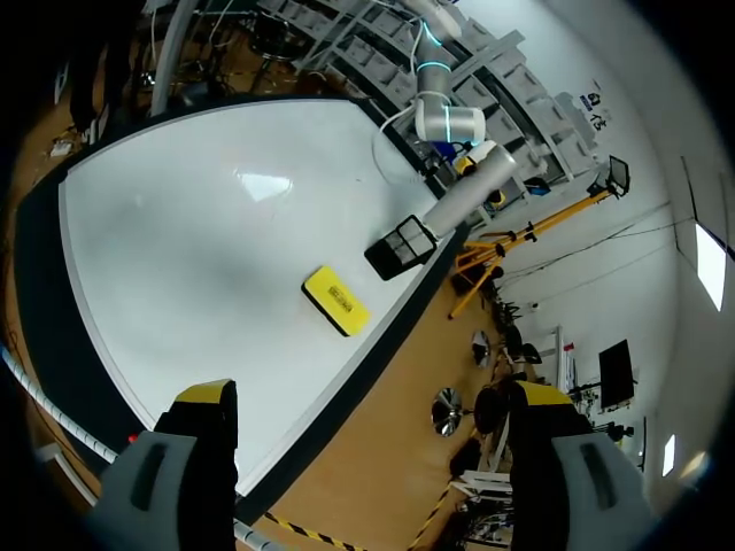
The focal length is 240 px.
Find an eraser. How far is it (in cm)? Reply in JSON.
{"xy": [334, 300], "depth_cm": 35.6}
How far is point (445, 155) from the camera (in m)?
1.743
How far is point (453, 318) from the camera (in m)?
1.959
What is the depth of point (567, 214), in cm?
144.0
